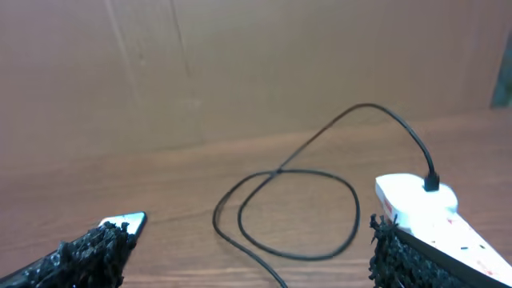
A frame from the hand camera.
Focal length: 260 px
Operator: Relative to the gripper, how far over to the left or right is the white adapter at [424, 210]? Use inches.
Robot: 7.1 in right
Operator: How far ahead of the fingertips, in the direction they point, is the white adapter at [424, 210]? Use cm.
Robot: approximately 15.0 cm
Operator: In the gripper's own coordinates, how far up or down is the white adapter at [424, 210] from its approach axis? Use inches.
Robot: 4.3 in down
